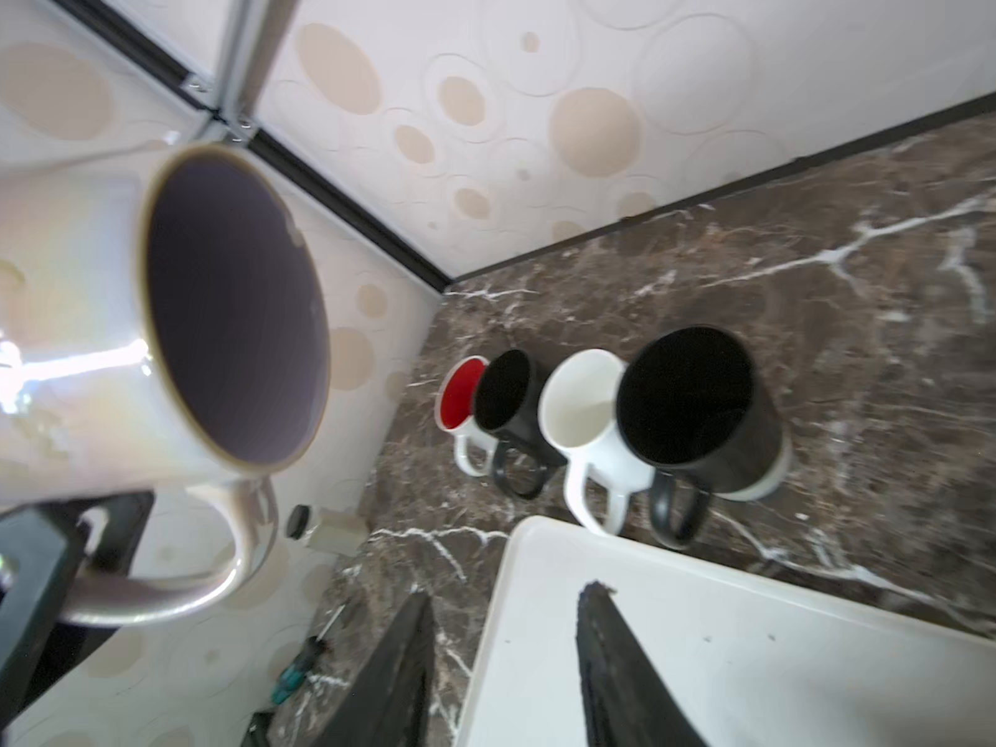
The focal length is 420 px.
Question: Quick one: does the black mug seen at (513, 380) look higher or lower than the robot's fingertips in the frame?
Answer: Higher

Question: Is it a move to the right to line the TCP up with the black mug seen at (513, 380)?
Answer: Yes

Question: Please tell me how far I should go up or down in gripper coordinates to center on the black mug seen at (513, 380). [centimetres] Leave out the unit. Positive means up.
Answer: -11.5

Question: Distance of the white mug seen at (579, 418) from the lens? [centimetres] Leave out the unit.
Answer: 36.9

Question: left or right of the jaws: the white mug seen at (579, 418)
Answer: right

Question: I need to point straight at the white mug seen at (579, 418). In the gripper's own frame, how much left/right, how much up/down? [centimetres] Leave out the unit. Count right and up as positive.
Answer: (6.8, -11.5)

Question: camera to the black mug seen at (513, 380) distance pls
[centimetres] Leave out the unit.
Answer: 43.0

